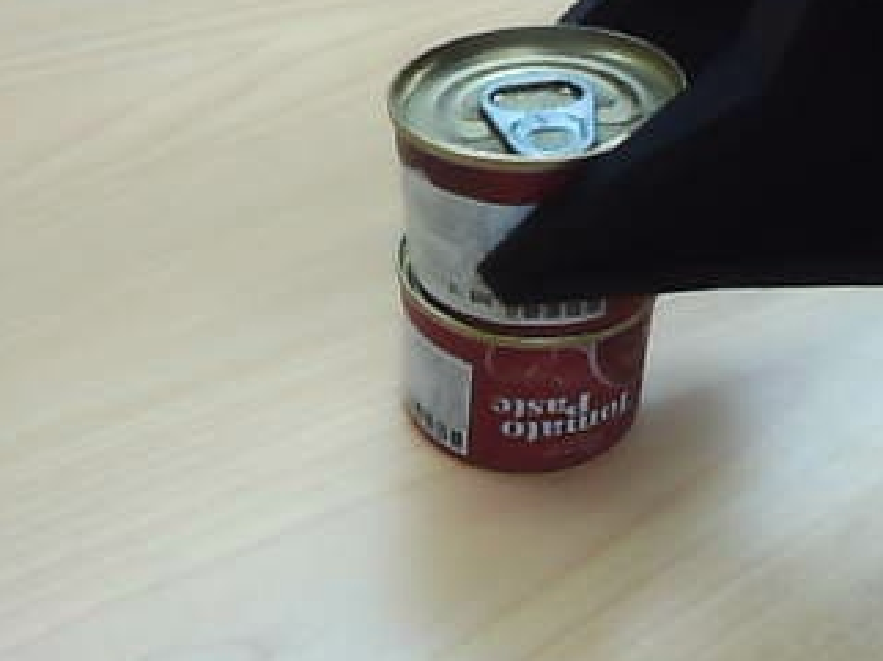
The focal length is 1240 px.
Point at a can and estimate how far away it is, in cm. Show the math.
Location: (503, 399)
Opposite edges: (408, 346), (637, 402)
Span in pixels = √((637 − 408)² + (402 − 346)²) = 236 px
Real span ≈ 4.9 cm
Depth = focal length × real span / span in pixels = 1240 × 4.9 / 236 = 25.7 cm
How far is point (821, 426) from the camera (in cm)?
27.2
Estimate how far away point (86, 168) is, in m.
0.337
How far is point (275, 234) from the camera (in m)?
0.318
